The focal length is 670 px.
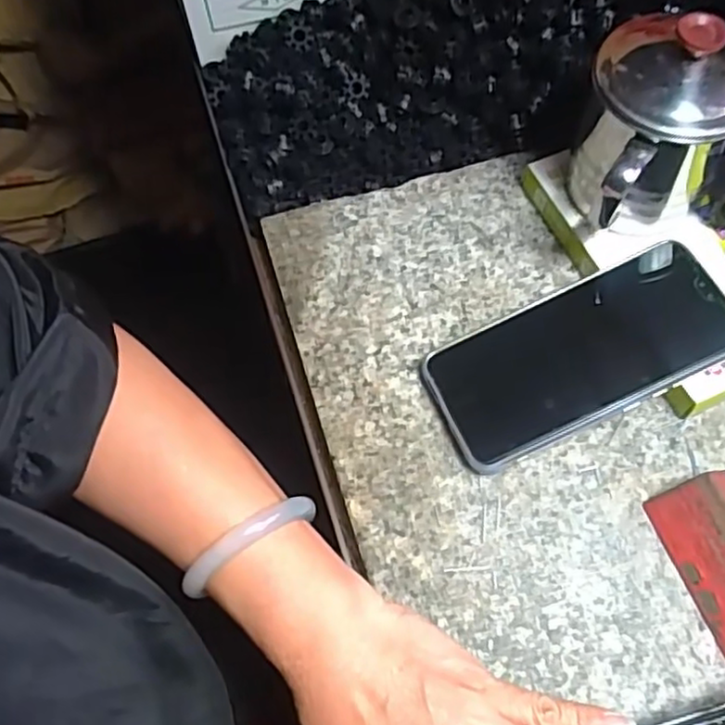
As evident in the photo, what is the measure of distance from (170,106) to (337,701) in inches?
40.08

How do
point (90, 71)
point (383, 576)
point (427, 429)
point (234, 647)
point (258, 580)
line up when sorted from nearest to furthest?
point (258, 580), point (383, 576), point (427, 429), point (234, 647), point (90, 71)

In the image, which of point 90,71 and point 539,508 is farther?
point 90,71

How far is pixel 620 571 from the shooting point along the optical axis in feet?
1.05

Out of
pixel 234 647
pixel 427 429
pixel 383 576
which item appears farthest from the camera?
pixel 234 647

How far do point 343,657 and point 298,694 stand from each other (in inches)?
1.04

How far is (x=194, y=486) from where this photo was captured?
300 mm

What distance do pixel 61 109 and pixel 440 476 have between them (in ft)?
3.18

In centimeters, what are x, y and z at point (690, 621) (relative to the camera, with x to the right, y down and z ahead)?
(15.7, 12.4, 30.8)

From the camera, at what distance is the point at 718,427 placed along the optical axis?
1.158 ft

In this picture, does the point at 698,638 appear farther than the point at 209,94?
No

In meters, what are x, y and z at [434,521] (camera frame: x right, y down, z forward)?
(0.037, 0.081, 0.335)

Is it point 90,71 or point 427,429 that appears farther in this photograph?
point 90,71

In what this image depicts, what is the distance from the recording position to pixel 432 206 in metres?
0.43

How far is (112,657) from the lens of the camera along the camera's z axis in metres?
0.29

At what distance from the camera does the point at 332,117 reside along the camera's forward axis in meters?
0.47

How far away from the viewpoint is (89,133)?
1.15 metres

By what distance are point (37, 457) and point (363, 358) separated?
0.564ft

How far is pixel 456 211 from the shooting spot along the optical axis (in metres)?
0.42

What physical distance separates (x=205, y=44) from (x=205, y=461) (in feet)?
1.04

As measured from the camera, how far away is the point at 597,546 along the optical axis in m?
0.33

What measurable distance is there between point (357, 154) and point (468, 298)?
0.448 feet

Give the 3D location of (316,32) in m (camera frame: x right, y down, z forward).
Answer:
(-0.030, -0.219, 0.470)
